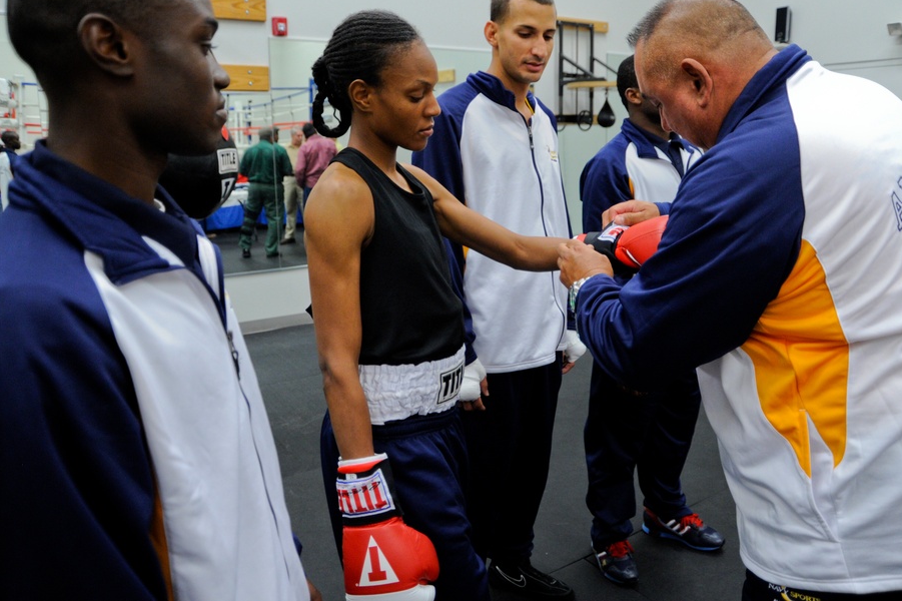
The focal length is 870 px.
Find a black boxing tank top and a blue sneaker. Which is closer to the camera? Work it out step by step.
Black boxing tank top: at (403, 274), depth: about 175.5 cm
Blue sneaker: at (684, 531), depth: about 285.2 cm
Compare the depths: 175.5 < 285.2
Closer: black boxing tank top
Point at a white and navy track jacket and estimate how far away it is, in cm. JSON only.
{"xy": [509, 198], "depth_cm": 249.1}
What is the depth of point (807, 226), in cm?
147.4
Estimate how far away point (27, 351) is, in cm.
103.1
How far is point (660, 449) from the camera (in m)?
2.86
